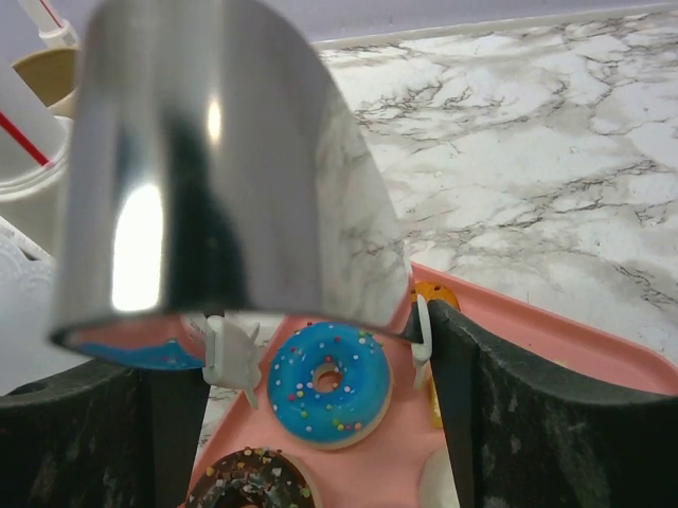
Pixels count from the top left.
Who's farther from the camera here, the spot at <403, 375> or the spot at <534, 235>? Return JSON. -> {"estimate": "spot at <534, 235>"}
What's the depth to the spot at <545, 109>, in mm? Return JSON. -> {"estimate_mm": 340}
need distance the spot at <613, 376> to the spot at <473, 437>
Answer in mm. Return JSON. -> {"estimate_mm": 176}
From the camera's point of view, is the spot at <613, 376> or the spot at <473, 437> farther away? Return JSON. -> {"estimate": "spot at <613, 376>"}
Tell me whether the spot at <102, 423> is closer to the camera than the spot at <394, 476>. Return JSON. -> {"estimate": true}
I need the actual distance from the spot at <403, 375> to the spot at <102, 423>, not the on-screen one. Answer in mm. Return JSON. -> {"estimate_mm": 187}
